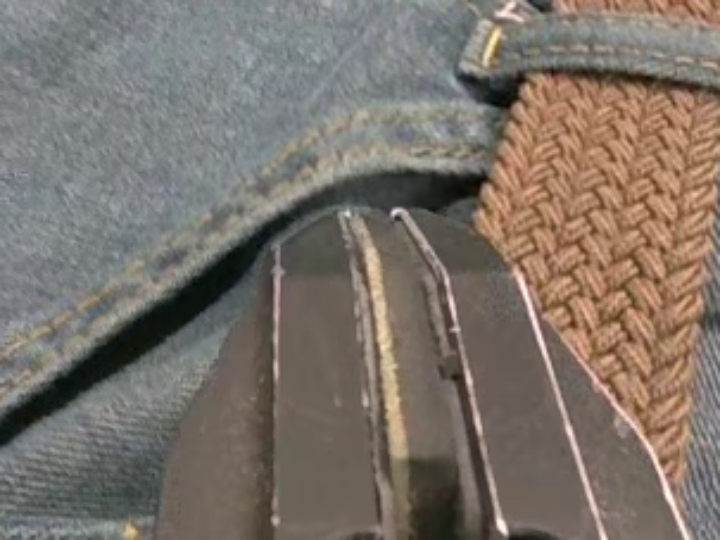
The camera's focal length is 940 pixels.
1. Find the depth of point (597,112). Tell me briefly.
Somewhere near 13.4 cm.
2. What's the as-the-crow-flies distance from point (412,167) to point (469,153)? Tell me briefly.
0.9 cm or so.
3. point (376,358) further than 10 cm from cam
No.
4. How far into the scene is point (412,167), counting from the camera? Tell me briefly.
Somewhere near 13.3 cm.
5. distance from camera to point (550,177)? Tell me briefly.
It's 12.7 cm away.
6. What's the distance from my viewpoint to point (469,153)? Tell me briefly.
It's roughly 13.5 cm from the lens.
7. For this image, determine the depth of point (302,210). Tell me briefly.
Around 13.5 cm.
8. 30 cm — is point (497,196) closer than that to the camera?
Yes.
